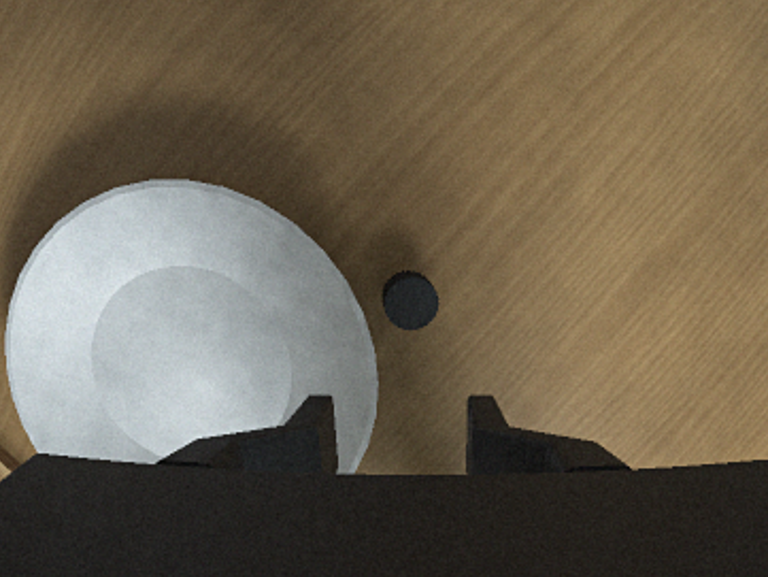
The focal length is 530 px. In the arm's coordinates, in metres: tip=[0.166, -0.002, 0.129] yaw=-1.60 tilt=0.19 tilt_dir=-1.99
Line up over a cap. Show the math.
Cap: at (409, 301)
Spot straight below the gripper: (375, 321)
Offset right in the picture ≈ 0.014 m
Offset up in the picture ≈ 0.012 m
Picture right, in the arm's axes = (cos(yaw), sin(yaw)) = (cos(-1.60), sin(-1.60)) = (-0.029, -1.000)
Picture up, in the arm's axes = (-sin(yaw), cos(yaw)) = (1.000, -0.029)
Move = offset right * picture right + offset up * picture up = 0.014 * (-0.029, -1.000) + 0.012 * (1.000, -0.029) = (0.012, -0.014) m
Target = tip + move = (0.166, -0.002) + (0.012, -0.014) = (0.178, -0.016) m
Length of the move = sqrt(0.012^2 + (-0.014)^2) = 0.018 m
Lined up to begin with (within 0.02 m)? 0.018 < 0.02, so yes
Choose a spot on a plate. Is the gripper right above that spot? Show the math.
Plate: at (181, 326)
Spot straight below the gripper: (375, 321)
Offset right in the picture ≈ -0.089 m
Offset up in the picture ≈ 0.005 m
Picture right, in the arm's axes = (cos(yaw), sin(yaw)) = (cos(-1.60), sin(-1.60)) = (-0.029, -1.000)
Picture up, in the arm's axes = (-sin(yaw), cos(yaw)) = (1.000, -0.029)
Move = offset right * picture right + offset up * picture up = -0.089 * (-0.029, -1.000) + 0.005 * (1.000, -0.029) = (0.008, 0.089) m
Target = tip + move = (0.166, -0.002) + (0.008, 0.089) = (0.174, 0.087) m
Length of the move = sqrt(0.008^2 + 0.089^2) = 0.089 m
Lined up (within 0.02 m)? 0.089 >= 0.02, so no
